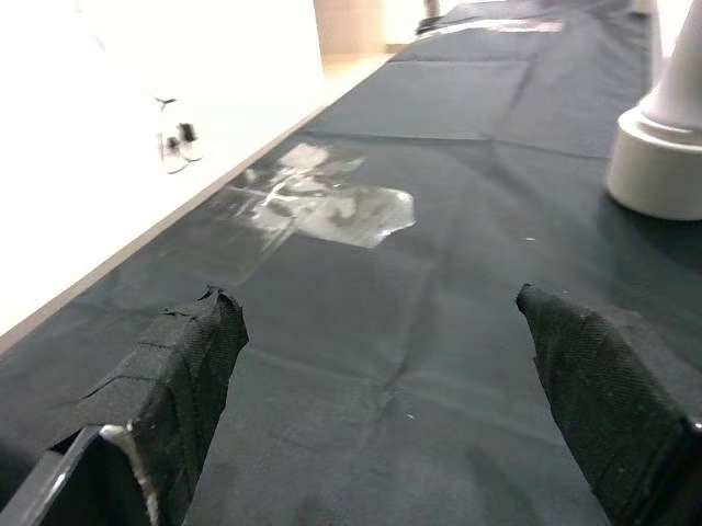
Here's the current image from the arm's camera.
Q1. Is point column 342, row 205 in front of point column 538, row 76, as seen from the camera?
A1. Yes.

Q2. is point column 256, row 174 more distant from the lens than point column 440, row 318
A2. Yes.

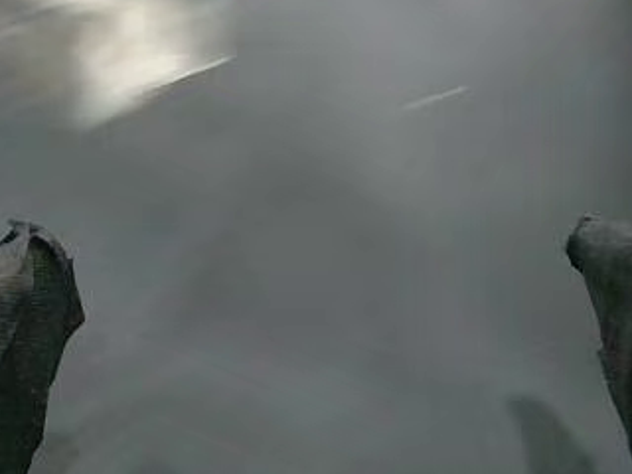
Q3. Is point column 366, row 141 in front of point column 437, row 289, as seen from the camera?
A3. No.

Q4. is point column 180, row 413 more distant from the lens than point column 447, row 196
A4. No.

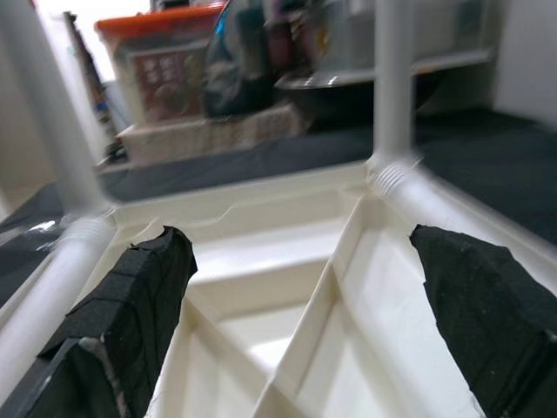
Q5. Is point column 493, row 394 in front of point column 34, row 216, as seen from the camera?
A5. Yes.

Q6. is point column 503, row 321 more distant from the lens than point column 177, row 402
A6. No.

